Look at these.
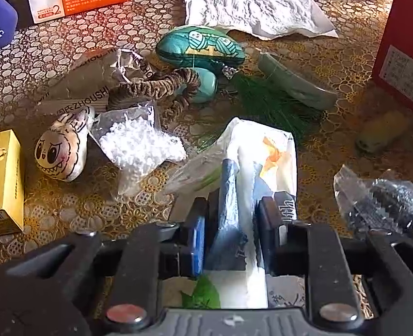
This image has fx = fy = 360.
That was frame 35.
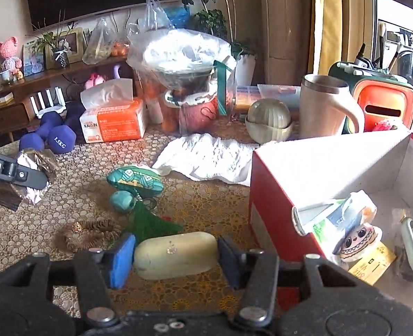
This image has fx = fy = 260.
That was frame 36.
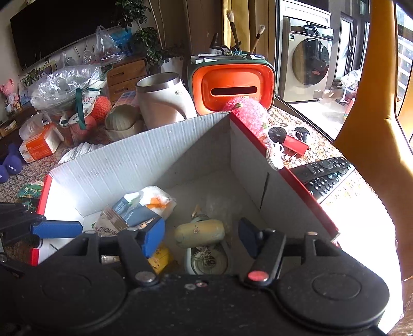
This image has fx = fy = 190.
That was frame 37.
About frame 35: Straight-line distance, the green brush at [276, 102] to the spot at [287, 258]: 8 inches.
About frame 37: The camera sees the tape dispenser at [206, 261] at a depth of 7 inches.
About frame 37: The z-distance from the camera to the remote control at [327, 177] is 11 inches.
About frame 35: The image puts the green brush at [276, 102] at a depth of 11 inches.
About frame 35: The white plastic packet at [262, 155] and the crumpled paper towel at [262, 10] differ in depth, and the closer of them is the white plastic packet.
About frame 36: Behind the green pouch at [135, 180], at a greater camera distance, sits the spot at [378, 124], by 3 inches.
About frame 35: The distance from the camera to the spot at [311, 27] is 15 inches.
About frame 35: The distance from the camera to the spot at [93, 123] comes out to 10 inches.
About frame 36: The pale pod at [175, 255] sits 5 inches from the camera.
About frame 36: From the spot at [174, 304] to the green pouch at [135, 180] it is 7 inches.
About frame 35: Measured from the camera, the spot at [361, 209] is 6 inches away.
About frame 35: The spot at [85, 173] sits 10 inches from the camera.
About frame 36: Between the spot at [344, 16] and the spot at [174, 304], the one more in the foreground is the spot at [174, 304].
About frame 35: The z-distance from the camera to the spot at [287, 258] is 4 inches.
